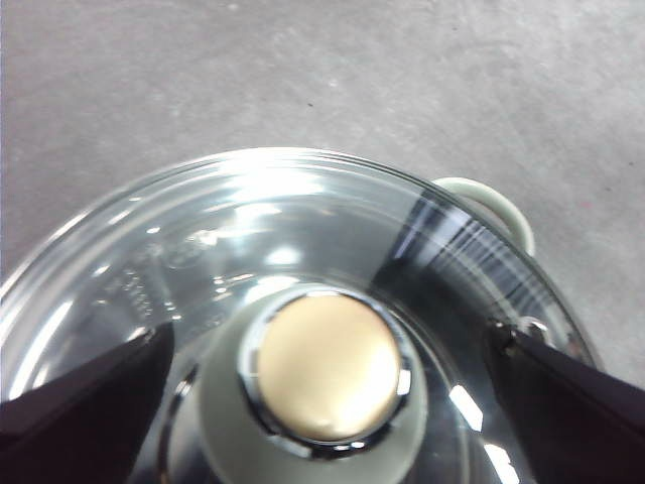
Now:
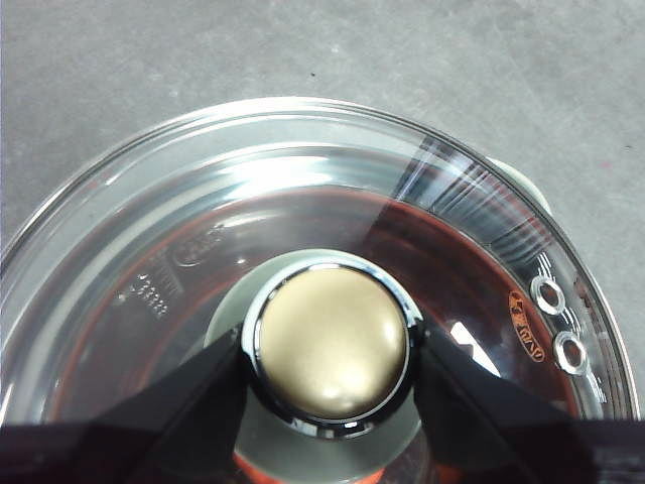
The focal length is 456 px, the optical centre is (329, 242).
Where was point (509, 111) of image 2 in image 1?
[495, 150]
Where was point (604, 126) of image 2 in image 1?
[584, 169]
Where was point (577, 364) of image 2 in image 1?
hidden
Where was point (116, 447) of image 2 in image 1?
on the gripper
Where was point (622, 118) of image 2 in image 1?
[601, 163]
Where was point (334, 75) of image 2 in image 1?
[330, 106]
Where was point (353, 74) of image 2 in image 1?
[348, 106]
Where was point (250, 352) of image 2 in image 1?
moved
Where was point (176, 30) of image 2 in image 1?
[182, 56]
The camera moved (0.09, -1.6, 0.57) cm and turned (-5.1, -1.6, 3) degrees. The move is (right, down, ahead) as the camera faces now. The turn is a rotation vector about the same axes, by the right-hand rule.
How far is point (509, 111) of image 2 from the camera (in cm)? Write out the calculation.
Same point in image 1: (495, 150)
Lens distortion: small
With the camera's turn undone = (495, 150) rotated by (5.1, 1.6, -3) degrees = (507, 96)
Parallax in y = 96 - 111 = -15 px
Pixels from centre = 96 - 242 = -146 px
Depth = (focal length · move down - pixels from centre · move ahead) / parallax = (456 · (-1.6) - (-146) · 0.57) / (-15) = (-729.6 - (-83.22)) / (-15) = -646.38 / (-15) = 43.1 cm
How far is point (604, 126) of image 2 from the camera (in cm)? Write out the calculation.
Same point in image 1: (584, 169)
Lens distortion: small
With the camera's turn undone = (584, 169) rotated by (5.1, 1.6, -3) degrees = (601, 111)
Parallax in y = 111 - 126 = -15 px
Pixels from centre = 111 - 242 = -131 px
Depth = (focal length · move down - pixels from centre · move ahead) / parallax = (456 · (-1.6) - (-131) · 0.57) / (-15) = (-729.6 - (-74.67)) / (-15) = -654.93 / (-15) = 43.7 cm
